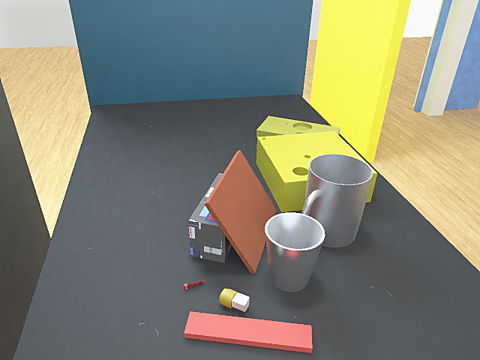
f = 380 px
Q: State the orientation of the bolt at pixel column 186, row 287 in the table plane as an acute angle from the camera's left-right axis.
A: approximately 23 deg
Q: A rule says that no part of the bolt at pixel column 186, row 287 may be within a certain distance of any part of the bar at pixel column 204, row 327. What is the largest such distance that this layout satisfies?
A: approximately 0.041 m
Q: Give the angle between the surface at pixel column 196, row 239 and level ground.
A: approximately 90 deg
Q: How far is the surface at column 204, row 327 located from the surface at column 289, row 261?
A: approximately 0.129 m
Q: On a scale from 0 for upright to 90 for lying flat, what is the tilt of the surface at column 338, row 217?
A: approximately 2 deg
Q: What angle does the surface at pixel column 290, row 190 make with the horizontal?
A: approximately 90 deg
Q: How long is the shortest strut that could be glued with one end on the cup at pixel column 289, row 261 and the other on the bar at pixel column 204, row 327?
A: approximately 0.055 m
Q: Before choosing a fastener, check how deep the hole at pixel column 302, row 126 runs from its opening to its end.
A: approximately 0.010 m
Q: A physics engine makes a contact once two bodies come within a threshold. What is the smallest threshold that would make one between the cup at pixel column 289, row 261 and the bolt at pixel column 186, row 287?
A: approximately 0.090 m
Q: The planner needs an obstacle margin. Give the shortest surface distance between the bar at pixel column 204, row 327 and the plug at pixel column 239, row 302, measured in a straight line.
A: approximately 0.011 m
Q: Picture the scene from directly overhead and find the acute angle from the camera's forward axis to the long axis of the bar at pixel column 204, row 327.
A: approximately 84 deg
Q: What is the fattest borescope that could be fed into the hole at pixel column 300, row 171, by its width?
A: approximately 0.029 m
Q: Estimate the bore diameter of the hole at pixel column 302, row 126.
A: approximately 0.047 m
